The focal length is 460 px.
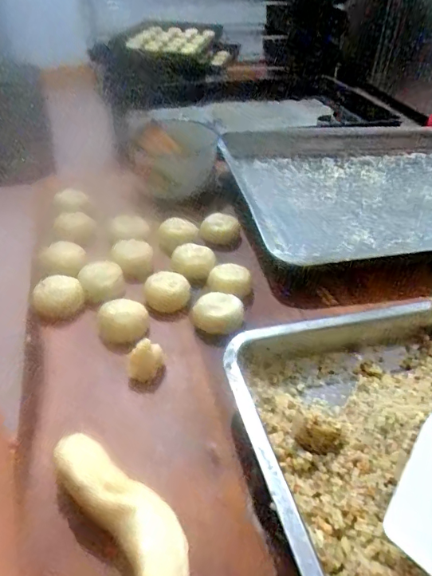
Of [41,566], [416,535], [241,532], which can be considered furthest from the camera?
[241,532]

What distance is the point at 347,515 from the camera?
0.318 m

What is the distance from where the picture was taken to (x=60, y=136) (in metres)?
1.172

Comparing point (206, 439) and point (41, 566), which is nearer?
point (41, 566)

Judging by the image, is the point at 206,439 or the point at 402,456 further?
the point at 206,439

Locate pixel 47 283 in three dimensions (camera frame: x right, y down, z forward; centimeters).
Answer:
(-19.1, -0.5, 52.1)

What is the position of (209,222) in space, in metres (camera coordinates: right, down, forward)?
(-0.009, -0.089, 0.631)

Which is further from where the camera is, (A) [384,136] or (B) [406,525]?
(A) [384,136]

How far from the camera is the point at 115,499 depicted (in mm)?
322

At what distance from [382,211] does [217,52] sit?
4.913 ft

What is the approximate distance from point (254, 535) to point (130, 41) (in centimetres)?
223.1

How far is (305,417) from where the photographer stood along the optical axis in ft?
1.181

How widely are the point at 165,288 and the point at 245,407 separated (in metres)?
0.200

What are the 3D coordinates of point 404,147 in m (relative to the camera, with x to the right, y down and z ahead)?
(0.375, -0.280, 0.915)

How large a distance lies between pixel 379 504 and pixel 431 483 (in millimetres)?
42

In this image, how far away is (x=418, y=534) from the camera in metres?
0.274

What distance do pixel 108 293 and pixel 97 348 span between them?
6.8 cm

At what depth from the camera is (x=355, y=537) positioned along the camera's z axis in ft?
1.004

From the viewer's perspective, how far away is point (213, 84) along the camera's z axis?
5.970 ft

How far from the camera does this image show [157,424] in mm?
416

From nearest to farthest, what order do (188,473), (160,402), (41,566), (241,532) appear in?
(41,566), (241,532), (188,473), (160,402)

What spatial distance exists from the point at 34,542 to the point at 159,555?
0.095m

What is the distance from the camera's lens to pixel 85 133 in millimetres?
1116
